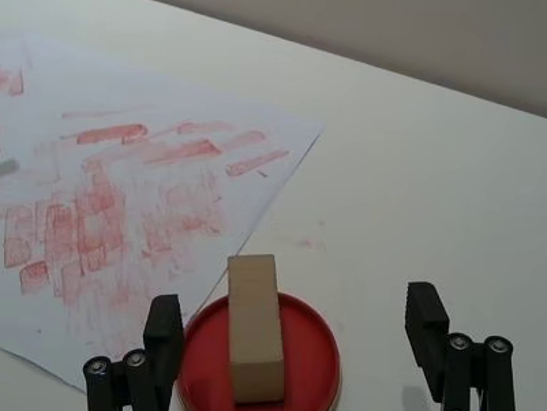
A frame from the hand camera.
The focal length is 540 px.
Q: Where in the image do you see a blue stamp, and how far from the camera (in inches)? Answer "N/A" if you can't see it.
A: N/A
Q: Which is nearer to the camera, would you say: pixel [325, 287] or the stamp seen at [255, 329]? Answer in a sentence. Answer "N/A" if you can't see it.
A: It's the stamp seen at [255, 329].
